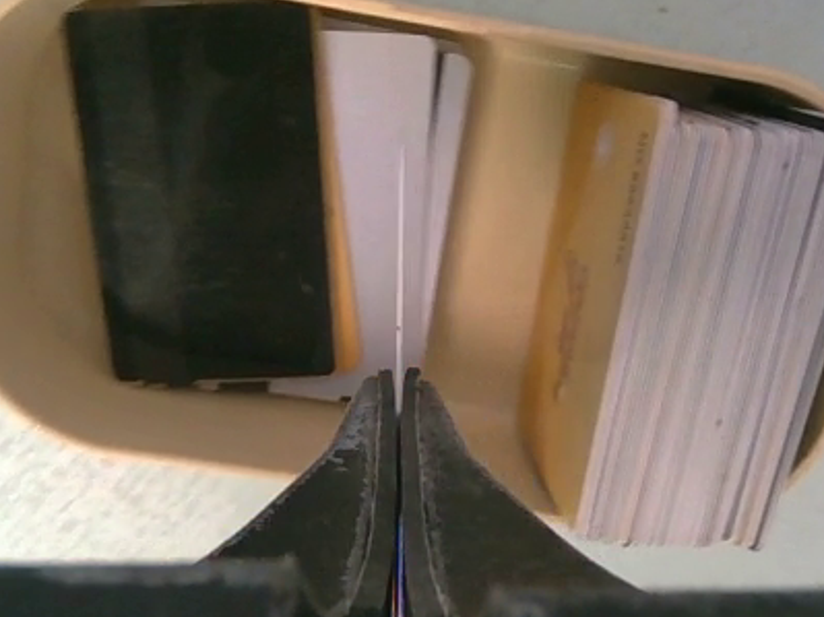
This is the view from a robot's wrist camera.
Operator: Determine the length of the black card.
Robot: Roughly 0.084 metres.
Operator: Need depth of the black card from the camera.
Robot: About 0.191 metres.
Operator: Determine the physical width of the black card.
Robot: Looks like 0.052 metres.
